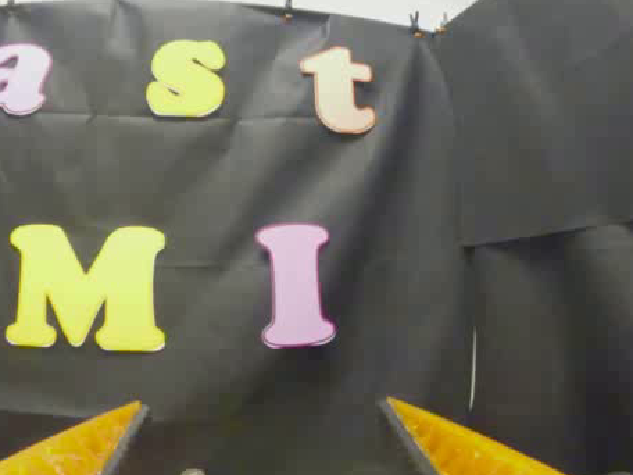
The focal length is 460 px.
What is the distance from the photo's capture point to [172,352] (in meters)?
0.86

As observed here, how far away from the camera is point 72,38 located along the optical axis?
921 mm

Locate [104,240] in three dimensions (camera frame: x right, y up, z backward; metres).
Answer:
(-0.447, -0.009, -0.871)

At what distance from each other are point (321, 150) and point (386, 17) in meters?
0.64

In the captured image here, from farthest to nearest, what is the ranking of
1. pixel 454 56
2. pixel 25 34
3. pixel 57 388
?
1. pixel 454 56
2. pixel 25 34
3. pixel 57 388

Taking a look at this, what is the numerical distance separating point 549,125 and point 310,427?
907 millimetres

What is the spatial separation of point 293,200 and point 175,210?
0.27 meters

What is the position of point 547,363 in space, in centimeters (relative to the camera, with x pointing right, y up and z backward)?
(48.4, -28.8, -79.5)

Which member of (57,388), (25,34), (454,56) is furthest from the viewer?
(454,56)

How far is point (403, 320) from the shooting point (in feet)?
3.31

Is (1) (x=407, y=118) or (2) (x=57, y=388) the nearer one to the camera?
(2) (x=57, y=388)

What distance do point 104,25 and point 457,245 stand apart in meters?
1.12

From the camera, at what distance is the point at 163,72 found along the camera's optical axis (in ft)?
3.23

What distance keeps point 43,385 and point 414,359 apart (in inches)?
32.64

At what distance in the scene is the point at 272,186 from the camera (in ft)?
3.28

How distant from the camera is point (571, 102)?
78.9 cm

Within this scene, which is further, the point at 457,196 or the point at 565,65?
the point at 457,196

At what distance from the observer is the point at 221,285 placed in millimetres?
923

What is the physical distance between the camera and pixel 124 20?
3.220 ft

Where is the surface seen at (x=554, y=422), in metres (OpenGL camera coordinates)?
(0.503, -0.422, -0.742)

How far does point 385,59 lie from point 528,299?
832 mm

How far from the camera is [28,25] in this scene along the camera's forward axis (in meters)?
0.87
